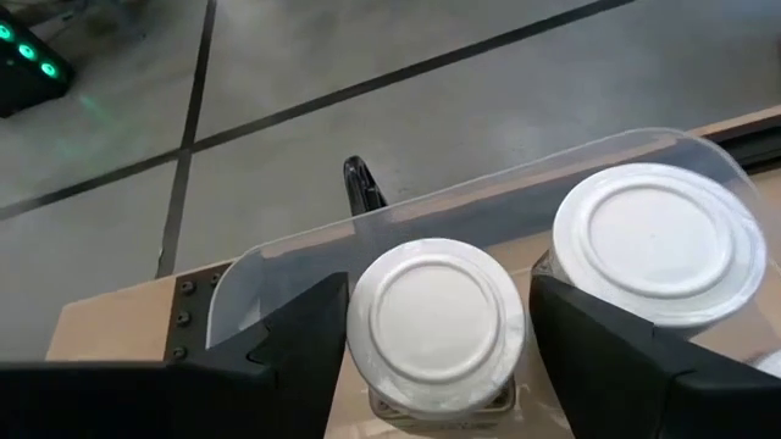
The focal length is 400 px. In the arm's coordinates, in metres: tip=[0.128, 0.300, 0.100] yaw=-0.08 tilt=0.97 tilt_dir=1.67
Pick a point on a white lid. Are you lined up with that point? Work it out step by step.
White lid: at (435, 312)
Where the gripper would land if lowered straight down: (430, 292)
Offset right in the image ≈ 0.004 m
Offset up in the image ≈ -0.012 m
Image right, in the arm's axes = (cos(yaw), sin(yaw)) = (cos(-0.08), sin(-0.08)) = (0.997, -0.080)
Image up, in the arm's axes = (-sin(yaw), cos(yaw)) = (0.080, 0.997)
Move = offset right × image right + offset up × image up = 0.004 × (0.997, -0.080) + (-0.012) × (0.080, 0.997) = (0.003, -0.012) m
New position = tip + move = (0.128, 0.300) + (0.003, -0.012) = (0.131, 0.288) m
Length of the move = √(0.003² + (-0.012)²) = 0.012 m
Lined up (within 0.02 m)? 0.012 < 0.02, so yes
